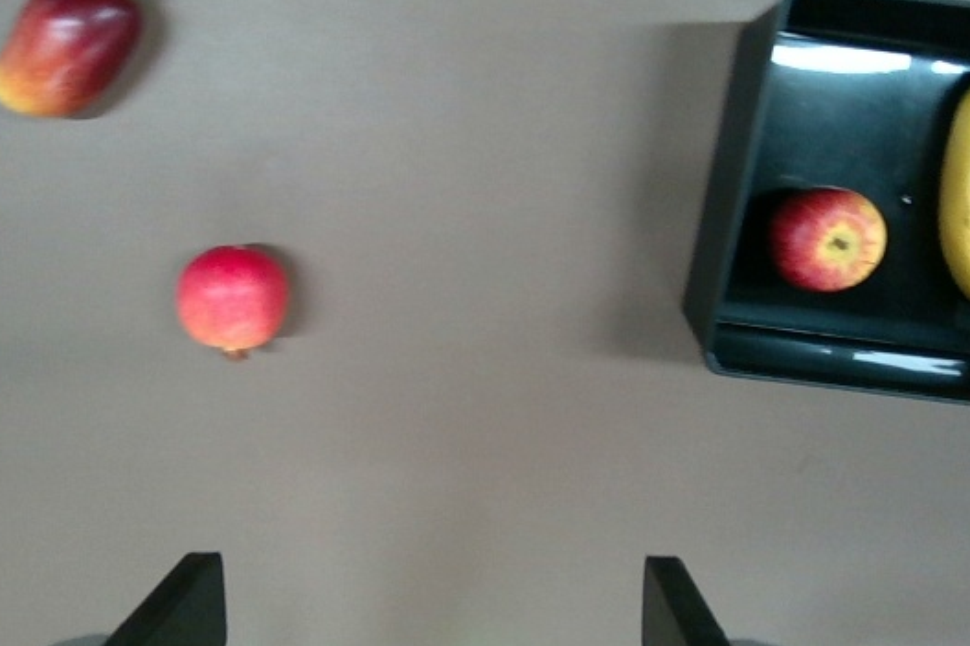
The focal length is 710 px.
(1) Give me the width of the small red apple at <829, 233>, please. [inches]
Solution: 2.9 in
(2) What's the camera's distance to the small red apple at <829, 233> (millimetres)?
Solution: 476 mm
